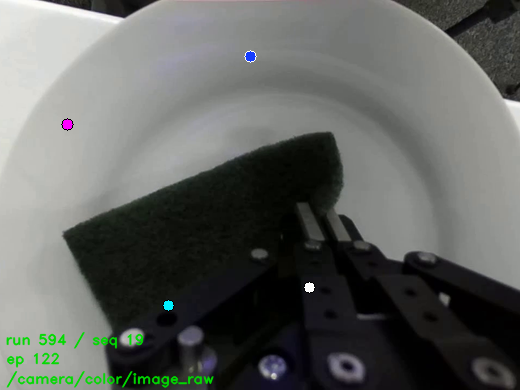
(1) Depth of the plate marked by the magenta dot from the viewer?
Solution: about 0.144m
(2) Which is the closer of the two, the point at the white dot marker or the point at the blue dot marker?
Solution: the point at the white dot marker
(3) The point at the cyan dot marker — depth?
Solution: about 0.096m
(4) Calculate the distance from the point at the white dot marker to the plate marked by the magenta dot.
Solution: about 0.115m
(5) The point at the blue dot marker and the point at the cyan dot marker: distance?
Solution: about 0.116m
